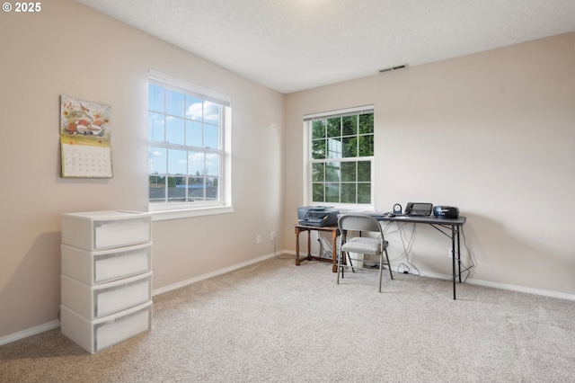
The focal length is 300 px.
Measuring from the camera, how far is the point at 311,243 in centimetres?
462

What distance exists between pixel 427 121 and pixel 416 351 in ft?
8.76

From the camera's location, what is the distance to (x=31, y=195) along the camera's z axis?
86.4 inches

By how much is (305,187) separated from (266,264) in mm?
1364

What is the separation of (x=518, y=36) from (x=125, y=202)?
4129mm

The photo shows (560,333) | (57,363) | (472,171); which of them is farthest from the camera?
(472,171)

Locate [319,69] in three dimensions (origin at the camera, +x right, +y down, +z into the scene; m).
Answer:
(0.41, -1.55, 3.82)

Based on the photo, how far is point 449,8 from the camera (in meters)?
2.51

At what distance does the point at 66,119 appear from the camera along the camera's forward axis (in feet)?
7.78

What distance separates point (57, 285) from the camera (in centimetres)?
235

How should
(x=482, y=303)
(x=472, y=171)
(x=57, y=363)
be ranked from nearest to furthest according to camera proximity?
1. (x=57, y=363)
2. (x=482, y=303)
3. (x=472, y=171)

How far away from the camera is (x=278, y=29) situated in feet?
9.27

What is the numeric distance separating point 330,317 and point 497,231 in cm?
214

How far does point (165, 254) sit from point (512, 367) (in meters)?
2.96

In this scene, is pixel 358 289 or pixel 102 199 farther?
pixel 358 289

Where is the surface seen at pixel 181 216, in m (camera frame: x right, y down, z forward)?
(-1.14, 0.27, 3.25)

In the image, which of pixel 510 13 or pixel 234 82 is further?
pixel 234 82

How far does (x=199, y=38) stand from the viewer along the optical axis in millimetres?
3004

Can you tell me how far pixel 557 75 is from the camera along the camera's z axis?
296 cm

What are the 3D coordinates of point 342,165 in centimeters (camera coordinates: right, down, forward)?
(82, -38, 445)

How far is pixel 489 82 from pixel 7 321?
189 inches

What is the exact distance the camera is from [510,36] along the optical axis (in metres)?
2.97

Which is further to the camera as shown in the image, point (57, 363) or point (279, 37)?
point (279, 37)
